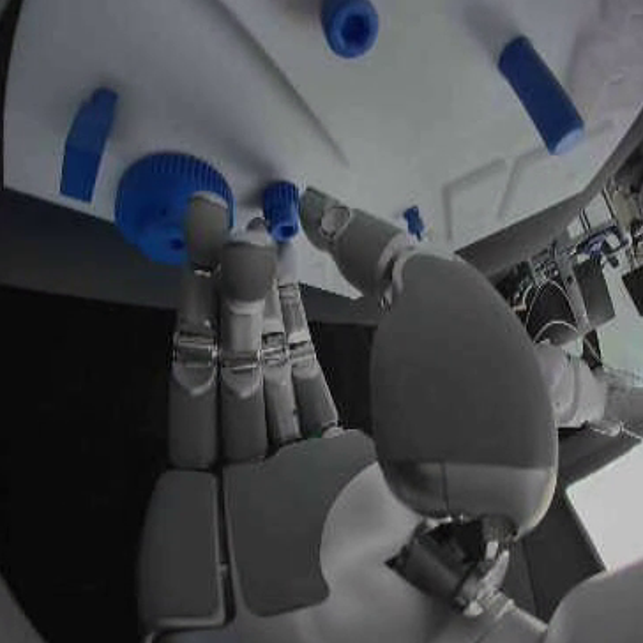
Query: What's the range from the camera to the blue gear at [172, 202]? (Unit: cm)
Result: 8.7 cm
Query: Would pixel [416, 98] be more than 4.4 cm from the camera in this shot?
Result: yes
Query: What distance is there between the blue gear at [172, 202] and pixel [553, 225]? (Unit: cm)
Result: 54.8 cm
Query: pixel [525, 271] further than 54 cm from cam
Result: yes
